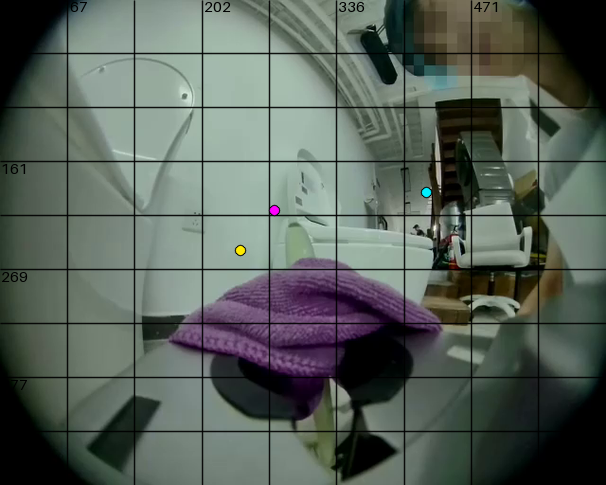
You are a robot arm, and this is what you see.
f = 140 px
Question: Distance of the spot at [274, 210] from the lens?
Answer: 736 millimeters

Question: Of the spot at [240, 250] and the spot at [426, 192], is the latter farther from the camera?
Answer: Yes

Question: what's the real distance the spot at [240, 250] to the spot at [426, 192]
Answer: 4955 millimeters

